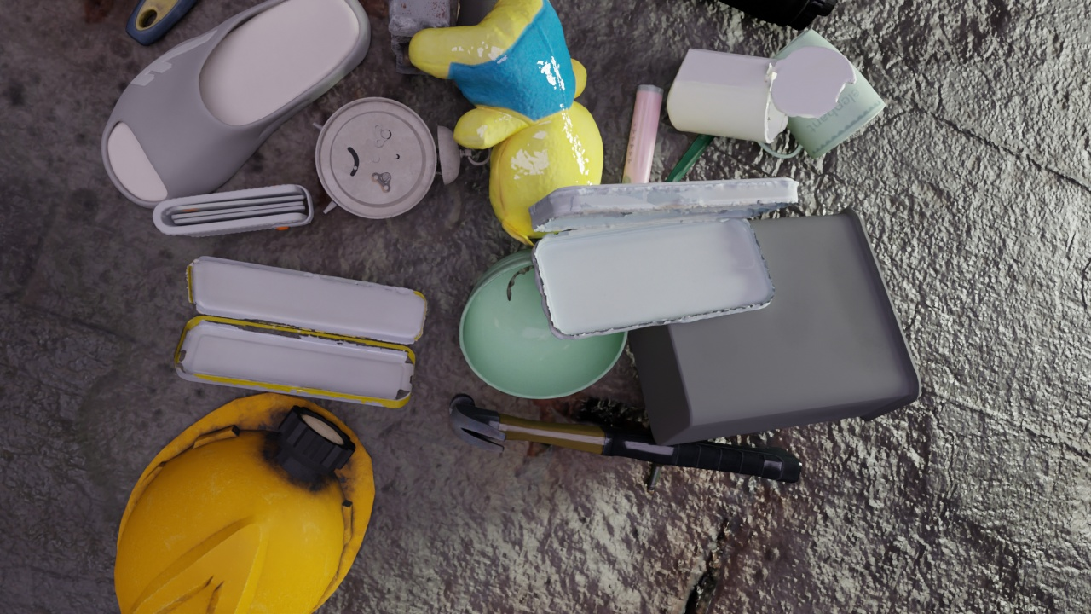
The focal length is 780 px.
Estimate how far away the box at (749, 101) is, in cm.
70.7
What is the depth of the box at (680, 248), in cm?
62.7
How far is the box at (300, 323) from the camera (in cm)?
70.5
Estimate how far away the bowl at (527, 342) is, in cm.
71.7
